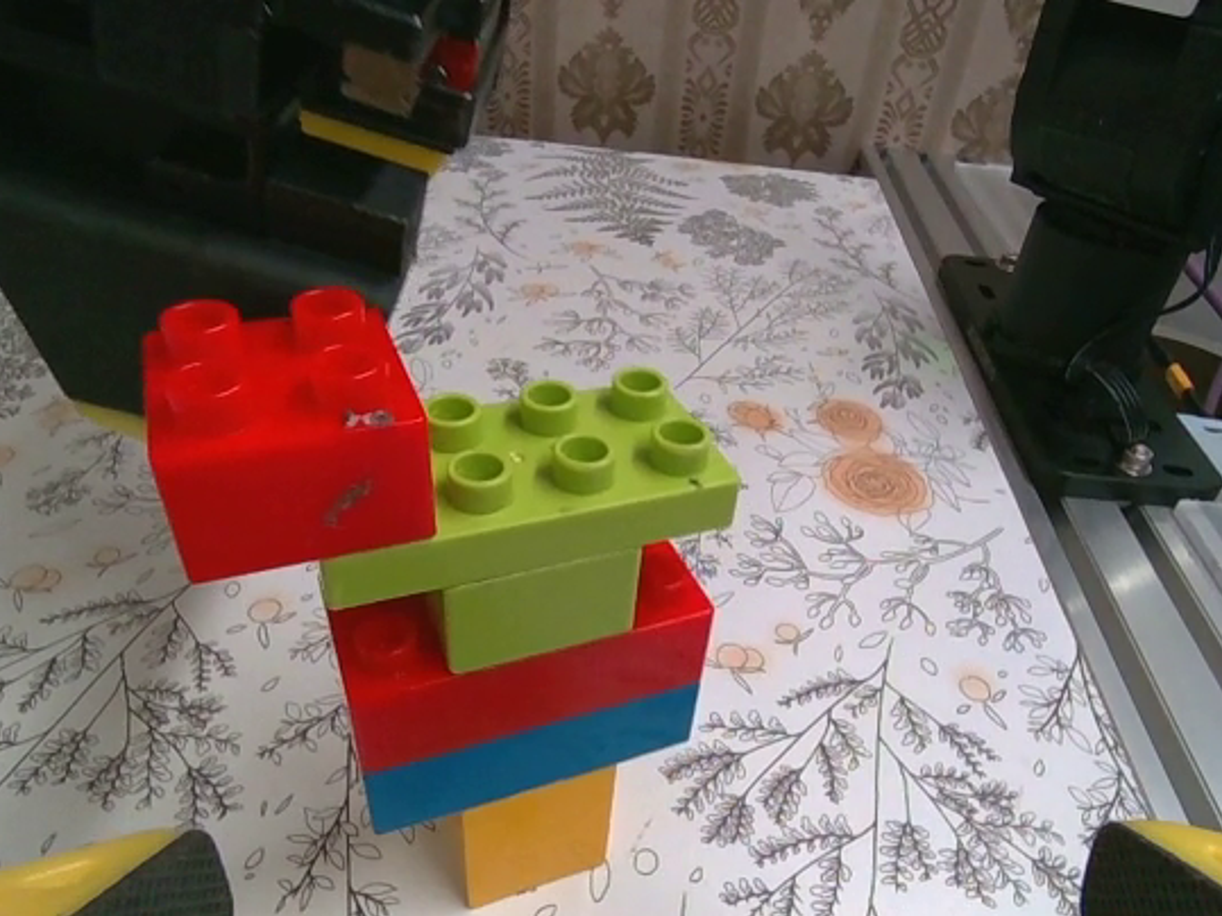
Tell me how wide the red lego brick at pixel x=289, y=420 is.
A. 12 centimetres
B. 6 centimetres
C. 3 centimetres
C.
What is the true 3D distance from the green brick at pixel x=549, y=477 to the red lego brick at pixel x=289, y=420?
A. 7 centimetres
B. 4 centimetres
B.
